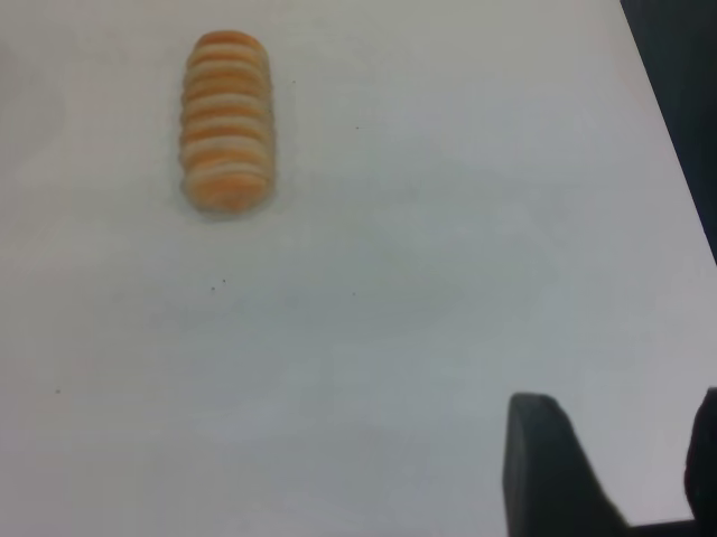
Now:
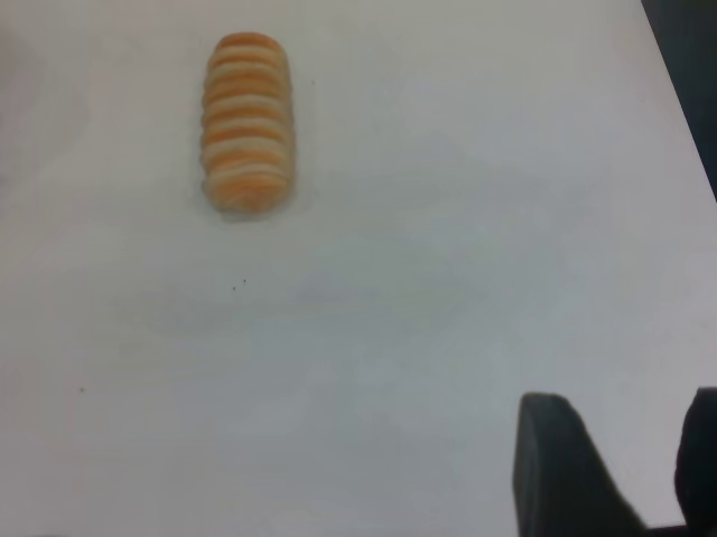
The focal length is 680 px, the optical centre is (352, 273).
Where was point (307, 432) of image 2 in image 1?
[288, 435]
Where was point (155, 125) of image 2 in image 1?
[132, 124]
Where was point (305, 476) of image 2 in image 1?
[285, 479]
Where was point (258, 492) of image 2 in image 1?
[237, 496]
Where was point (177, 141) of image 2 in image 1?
[155, 140]
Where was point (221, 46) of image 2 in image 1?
[201, 44]
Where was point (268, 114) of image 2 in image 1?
[248, 113]
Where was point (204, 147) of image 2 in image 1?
[183, 145]
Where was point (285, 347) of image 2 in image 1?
[265, 348]
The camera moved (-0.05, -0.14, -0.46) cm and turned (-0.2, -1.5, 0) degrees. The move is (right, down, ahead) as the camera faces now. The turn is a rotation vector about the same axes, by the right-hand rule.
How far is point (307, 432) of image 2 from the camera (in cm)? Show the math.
In image 1: (288, 435)
Lens distortion: small
Without the rotation = (288, 435) rotated by (0.2, 1.5, 0) degrees = (306, 432)
Shift in x = 306 - 307 = -1 px, too small to triangulate
Depth ≈ 42.2 cm
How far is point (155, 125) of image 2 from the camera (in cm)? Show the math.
In image 1: (132, 124)
Lens distortion: small
Without the rotation = (132, 124) rotated by (0.2, 1.5, 0) degrees = (151, 123)
Shift in x = 151 - 155 = -4 px, too small to triangulate
Depth ≈ 51.8 cm
